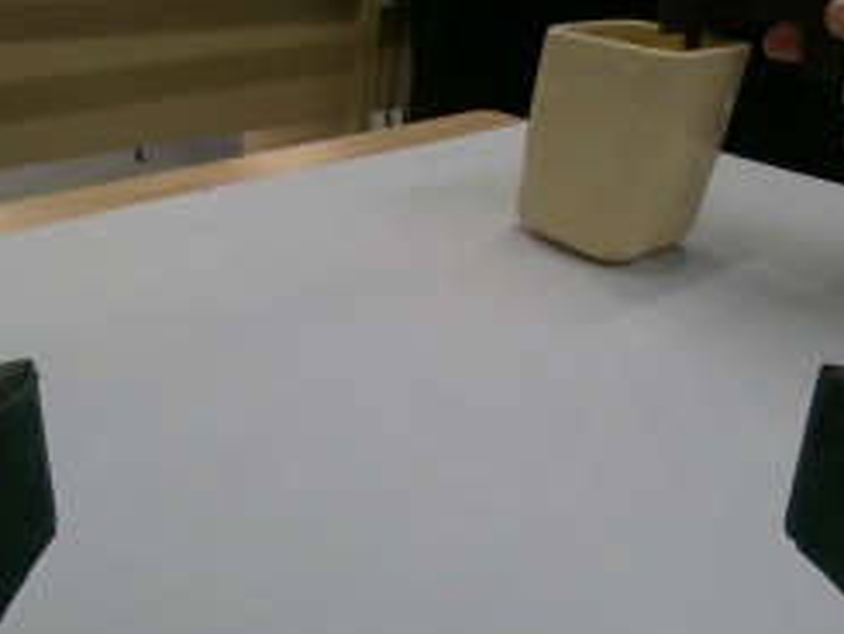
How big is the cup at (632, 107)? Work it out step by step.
Actual span: about 14.0 cm
Endpoints: (599, 260), (651, 25)
Apparent span = sqrt((651 - 599)^2 + (260 - 25)^2) = 241 px
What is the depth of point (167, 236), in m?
0.416
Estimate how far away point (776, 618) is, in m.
0.215
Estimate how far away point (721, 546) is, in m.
0.239
